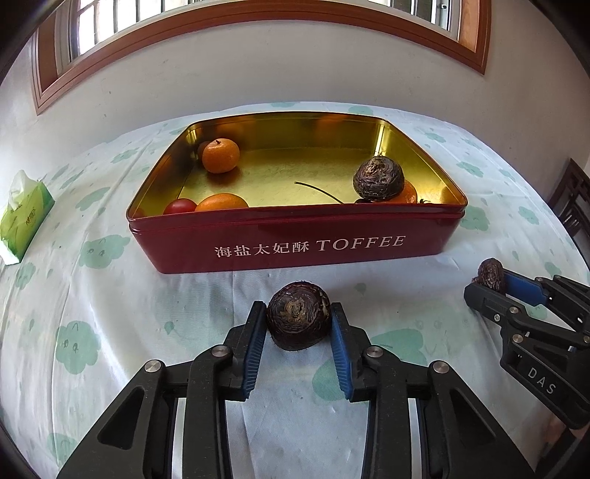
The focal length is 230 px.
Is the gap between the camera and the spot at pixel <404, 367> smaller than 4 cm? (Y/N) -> N
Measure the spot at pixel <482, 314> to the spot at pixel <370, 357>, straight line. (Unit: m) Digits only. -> 0.111
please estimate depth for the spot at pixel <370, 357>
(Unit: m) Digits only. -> 0.071
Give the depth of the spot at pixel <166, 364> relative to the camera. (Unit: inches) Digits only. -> 4.1
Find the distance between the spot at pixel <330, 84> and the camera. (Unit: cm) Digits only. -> 47.8
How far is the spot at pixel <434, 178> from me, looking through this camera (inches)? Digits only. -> 6.3
